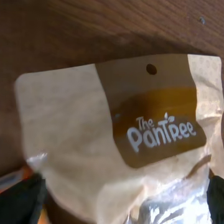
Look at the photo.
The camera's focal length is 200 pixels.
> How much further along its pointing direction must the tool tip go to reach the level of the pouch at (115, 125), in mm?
29 mm
